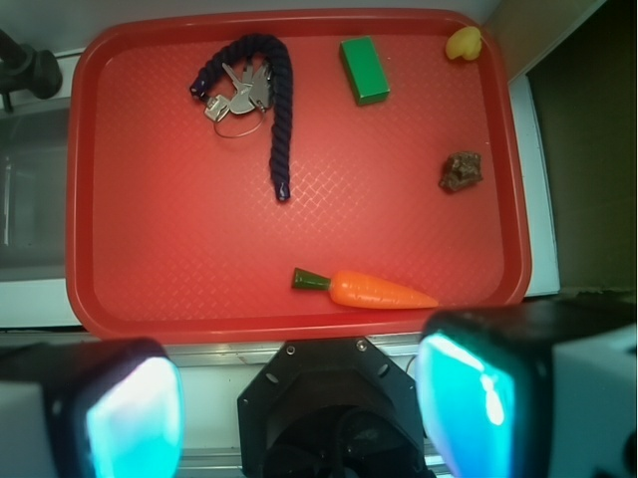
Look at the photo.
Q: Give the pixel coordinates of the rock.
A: (461, 171)
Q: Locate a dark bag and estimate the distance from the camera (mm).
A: not in this picture
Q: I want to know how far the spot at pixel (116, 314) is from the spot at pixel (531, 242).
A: 392 mm
